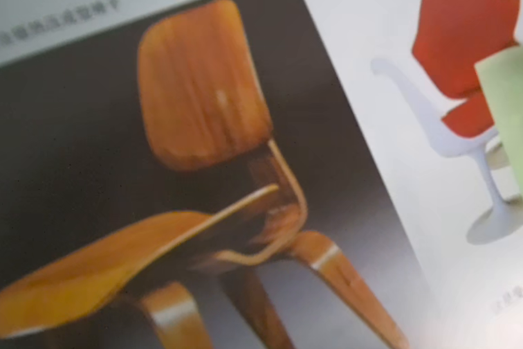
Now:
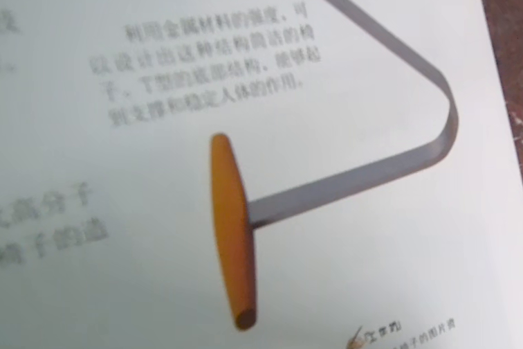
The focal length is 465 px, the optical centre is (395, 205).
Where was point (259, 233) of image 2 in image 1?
out of view
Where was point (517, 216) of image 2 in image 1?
out of view
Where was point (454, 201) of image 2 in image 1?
out of view
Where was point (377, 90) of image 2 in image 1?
out of view
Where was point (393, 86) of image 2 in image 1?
out of view
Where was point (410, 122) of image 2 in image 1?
out of view
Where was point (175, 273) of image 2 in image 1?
out of view
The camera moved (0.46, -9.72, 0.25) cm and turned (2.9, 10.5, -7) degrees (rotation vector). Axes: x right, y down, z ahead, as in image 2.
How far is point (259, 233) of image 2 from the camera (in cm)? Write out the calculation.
Match in image 1: out of view, so can't triangulate
Depth by eye ≈ 9.4 cm
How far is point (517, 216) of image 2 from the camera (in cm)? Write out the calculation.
Match in image 1: out of view, so can't triangulate
Depth by eye ≈ 12.5 cm
